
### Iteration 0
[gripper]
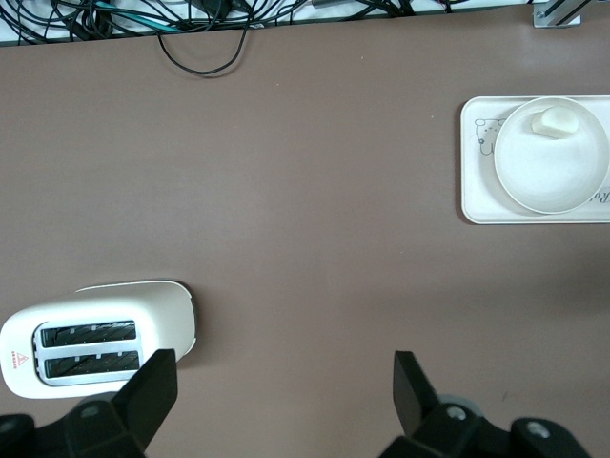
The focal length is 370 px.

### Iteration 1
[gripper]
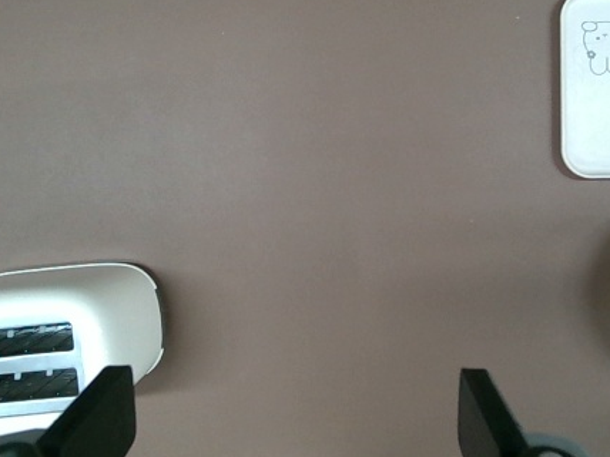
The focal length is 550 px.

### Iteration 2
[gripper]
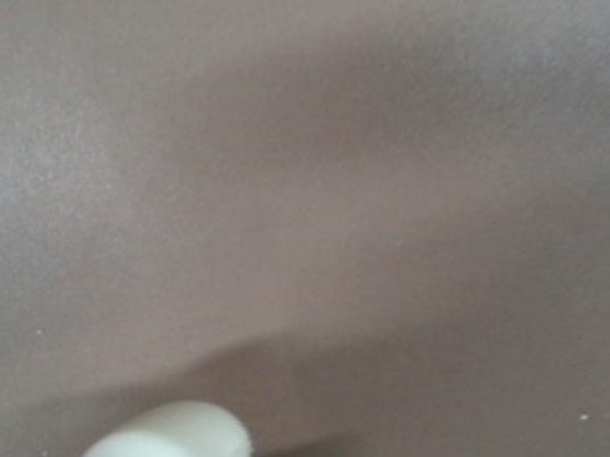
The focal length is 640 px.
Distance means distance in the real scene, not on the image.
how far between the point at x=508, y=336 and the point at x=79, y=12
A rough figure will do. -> 15 centimetres.
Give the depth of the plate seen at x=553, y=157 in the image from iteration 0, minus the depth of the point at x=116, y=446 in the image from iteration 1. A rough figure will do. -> 50 centimetres.
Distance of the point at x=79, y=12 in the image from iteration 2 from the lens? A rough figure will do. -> 17 centimetres.
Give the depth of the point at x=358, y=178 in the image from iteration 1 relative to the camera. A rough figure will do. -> 64 centimetres.
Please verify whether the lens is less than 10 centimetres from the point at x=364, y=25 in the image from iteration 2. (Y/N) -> N.
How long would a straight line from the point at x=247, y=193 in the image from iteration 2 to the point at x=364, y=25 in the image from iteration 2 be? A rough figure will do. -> 5 centimetres.
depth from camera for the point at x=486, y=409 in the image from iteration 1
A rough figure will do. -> 13 centimetres.
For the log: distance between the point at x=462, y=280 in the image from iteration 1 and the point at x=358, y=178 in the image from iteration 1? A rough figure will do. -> 17 centimetres.
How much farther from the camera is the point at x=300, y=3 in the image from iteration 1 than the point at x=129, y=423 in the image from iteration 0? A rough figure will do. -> 52 centimetres.
